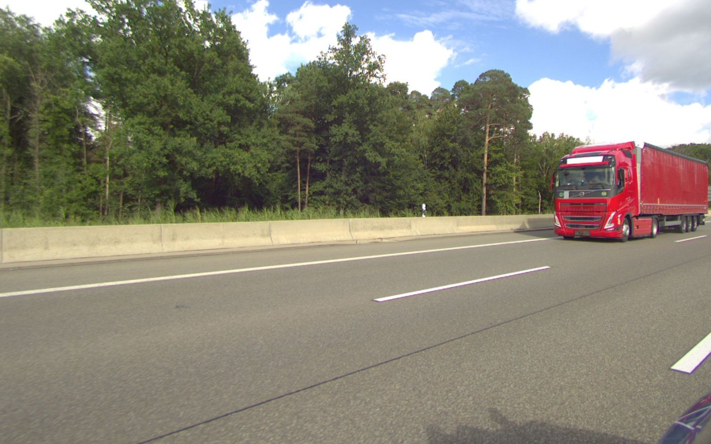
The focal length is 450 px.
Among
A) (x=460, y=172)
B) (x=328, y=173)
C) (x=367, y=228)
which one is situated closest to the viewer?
(x=367, y=228)

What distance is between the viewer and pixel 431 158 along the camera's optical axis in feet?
234

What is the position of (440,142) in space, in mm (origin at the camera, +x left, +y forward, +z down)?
(-12972, 69182, -11855)

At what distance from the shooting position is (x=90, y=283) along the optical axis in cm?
765

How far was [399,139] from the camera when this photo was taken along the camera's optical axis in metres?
52.6

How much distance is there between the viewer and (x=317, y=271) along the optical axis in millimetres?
9455

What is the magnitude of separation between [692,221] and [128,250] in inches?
1112

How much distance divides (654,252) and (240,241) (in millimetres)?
12707

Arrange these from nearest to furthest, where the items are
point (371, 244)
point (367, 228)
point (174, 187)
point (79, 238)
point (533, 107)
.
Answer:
1. point (79, 238)
2. point (371, 244)
3. point (367, 228)
4. point (174, 187)
5. point (533, 107)

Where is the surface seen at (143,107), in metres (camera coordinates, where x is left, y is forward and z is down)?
(12.80, 25.98, -6.62)

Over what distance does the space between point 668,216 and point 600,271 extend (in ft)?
56.6

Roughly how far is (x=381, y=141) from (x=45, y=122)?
31366mm

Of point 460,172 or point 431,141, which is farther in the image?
point 431,141

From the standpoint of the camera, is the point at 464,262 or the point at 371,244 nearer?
the point at 464,262

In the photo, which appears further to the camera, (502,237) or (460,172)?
(460,172)

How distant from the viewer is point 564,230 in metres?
19.3

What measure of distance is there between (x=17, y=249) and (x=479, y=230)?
18.2m

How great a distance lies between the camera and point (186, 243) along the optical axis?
12332mm

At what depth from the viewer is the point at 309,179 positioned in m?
54.7

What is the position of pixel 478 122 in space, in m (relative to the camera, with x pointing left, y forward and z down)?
(-17.27, 63.43, -13.55)

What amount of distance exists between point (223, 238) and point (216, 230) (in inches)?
13.8

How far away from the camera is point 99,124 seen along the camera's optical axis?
4193 cm

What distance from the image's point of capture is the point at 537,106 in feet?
252
